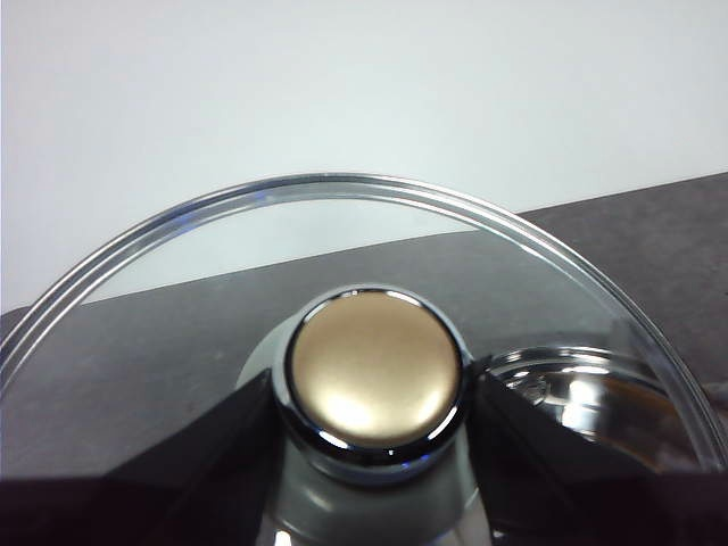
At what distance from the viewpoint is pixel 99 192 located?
0.754 metres

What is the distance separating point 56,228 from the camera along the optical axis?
0.770 m

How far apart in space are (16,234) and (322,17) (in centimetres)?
54.5

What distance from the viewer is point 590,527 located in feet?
0.221

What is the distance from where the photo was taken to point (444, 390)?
0.101 meters

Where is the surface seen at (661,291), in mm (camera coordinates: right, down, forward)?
(386, 24, 693)

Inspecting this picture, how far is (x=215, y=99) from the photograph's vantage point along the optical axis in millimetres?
714

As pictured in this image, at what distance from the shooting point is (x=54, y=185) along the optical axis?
739 millimetres

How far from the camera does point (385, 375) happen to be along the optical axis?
0.103m

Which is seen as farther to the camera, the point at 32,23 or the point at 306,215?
the point at 306,215

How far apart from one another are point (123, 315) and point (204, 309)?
12.8cm

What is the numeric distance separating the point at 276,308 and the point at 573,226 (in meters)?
0.494

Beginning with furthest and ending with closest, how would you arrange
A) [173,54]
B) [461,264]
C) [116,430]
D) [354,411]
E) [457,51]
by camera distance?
[461,264]
[457,51]
[173,54]
[116,430]
[354,411]

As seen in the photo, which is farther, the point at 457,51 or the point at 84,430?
the point at 457,51

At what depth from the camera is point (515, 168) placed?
33.06 inches

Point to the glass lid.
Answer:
(341, 199)

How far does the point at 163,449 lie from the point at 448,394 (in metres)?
0.052

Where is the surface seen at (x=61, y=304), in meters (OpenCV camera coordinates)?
(-0.099, 0.010, 0.165)
